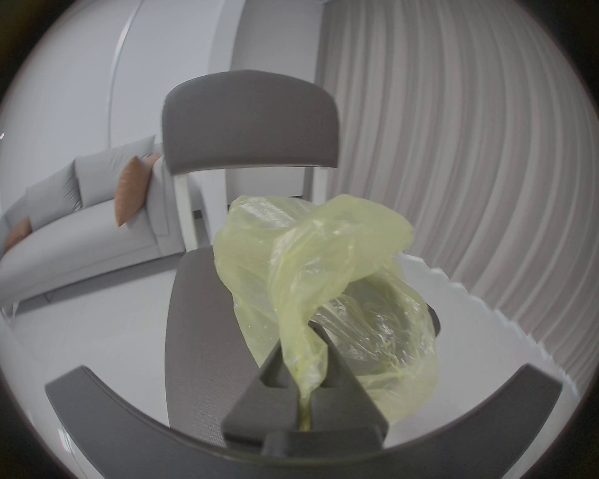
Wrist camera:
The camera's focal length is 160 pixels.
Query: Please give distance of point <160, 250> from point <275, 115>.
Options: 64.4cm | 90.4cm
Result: 90.4cm
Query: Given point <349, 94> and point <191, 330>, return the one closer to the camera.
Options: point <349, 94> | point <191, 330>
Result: point <191, 330>
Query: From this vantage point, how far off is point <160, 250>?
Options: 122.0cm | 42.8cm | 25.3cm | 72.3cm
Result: 72.3cm
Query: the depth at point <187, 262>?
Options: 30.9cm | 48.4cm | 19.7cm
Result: 30.9cm
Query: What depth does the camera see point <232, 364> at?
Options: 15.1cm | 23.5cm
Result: 15.1cm
